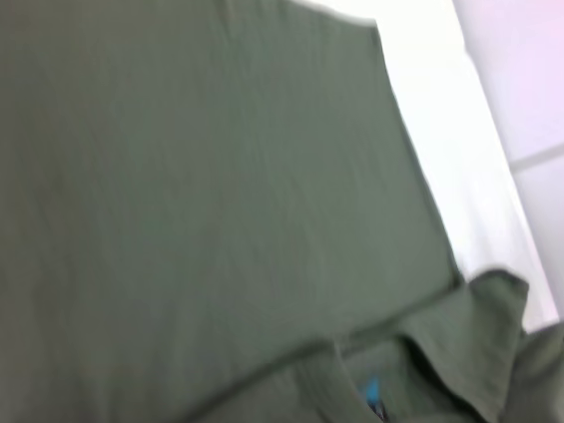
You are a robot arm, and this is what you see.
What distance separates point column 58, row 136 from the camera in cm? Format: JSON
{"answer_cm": 26.7}

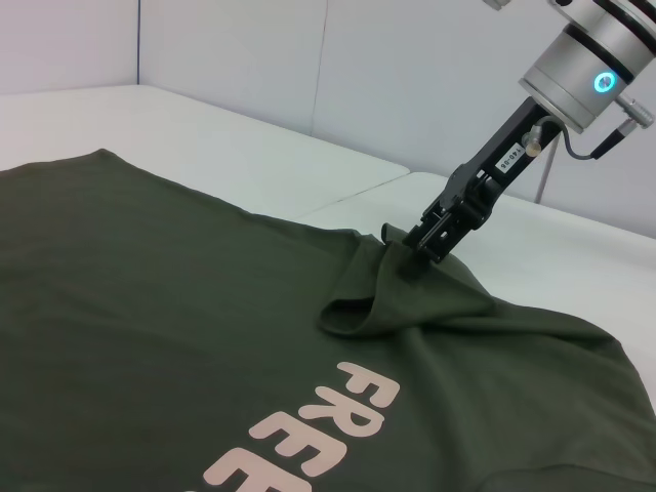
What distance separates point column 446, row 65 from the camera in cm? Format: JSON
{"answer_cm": 85.9}

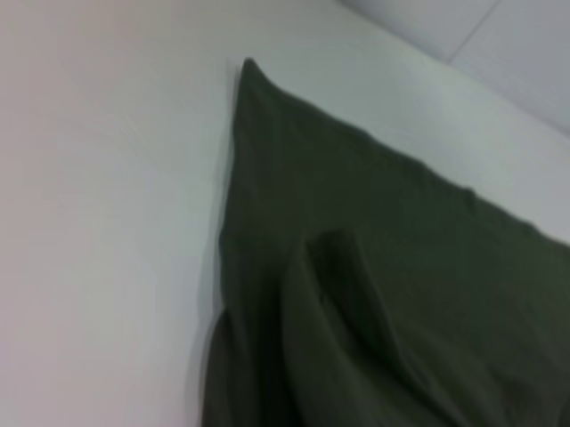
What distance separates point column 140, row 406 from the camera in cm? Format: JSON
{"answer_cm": 20.7}

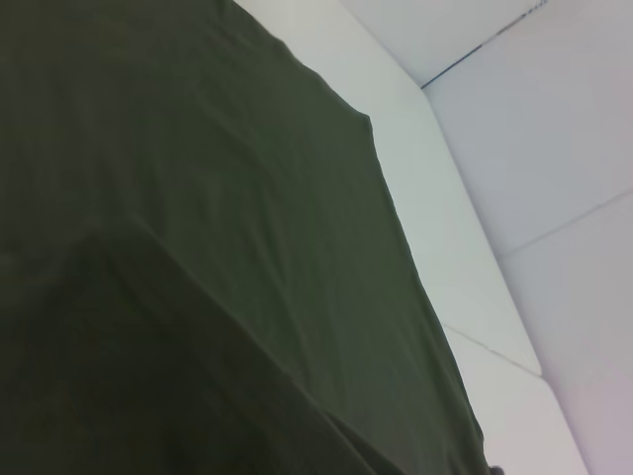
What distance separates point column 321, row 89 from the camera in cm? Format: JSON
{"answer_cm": 64.2}

